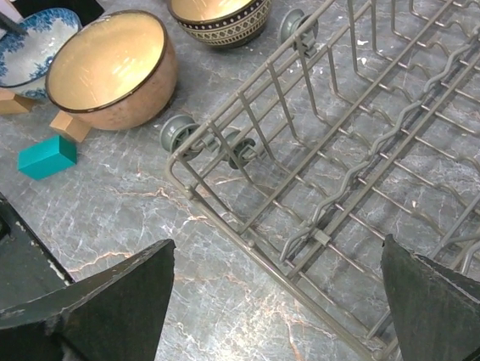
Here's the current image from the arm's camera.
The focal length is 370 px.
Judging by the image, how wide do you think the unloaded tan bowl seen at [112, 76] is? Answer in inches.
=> 4.9 inches
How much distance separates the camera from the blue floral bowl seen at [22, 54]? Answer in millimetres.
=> 434 millimetres
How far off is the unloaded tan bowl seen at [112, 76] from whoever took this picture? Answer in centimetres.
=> 39.6 centimetres
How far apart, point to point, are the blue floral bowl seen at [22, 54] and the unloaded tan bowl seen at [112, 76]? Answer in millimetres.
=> 137 millimetres
